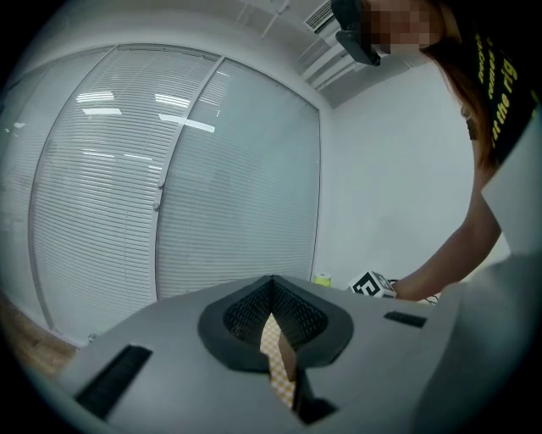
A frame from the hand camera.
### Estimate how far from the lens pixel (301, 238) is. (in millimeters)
approx. 947 millimeters

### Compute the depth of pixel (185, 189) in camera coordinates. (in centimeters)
approx. 58 centimeters

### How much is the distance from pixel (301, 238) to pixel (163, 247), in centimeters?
approx. 88 centimeters

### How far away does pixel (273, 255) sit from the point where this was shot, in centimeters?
approx. 83 centimeters

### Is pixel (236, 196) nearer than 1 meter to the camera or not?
yep

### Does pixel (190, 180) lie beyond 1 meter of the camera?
nope

